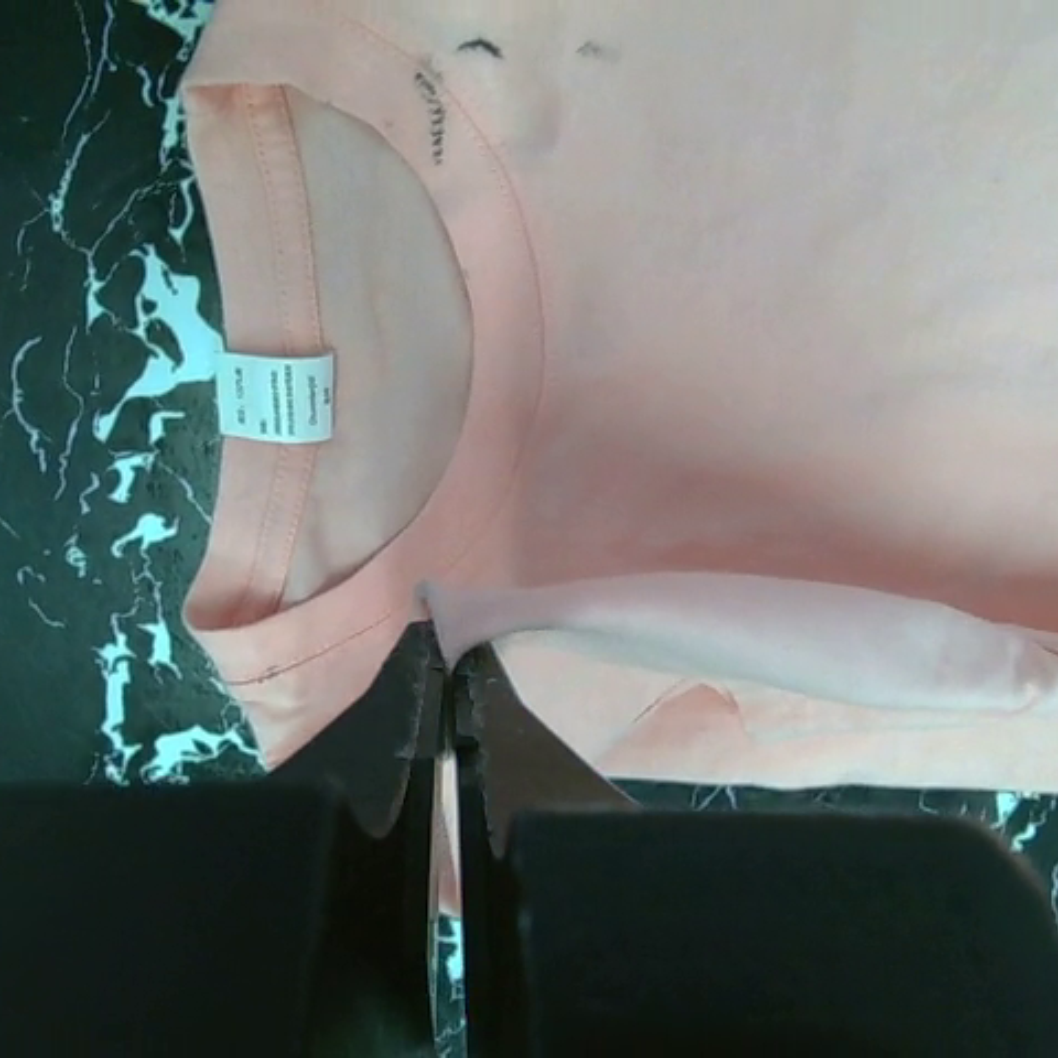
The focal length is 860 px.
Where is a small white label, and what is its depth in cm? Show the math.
Location: (272, 397)
Edge pixels: (218, 396), (331, 399)
Size in pixels = √((331 − 218)² + (399 − 396)²) = 113 px
True size ≈ 3.2 cm
Depth = focal length × true size ÷ size in pixels = 860 × 3.2 ÷ 113 = 24.4 cm
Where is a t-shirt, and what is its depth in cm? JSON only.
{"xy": [721, 331], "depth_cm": 24.6}
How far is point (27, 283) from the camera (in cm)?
24.2
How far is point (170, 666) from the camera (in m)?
0.283
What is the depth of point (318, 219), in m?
0.234
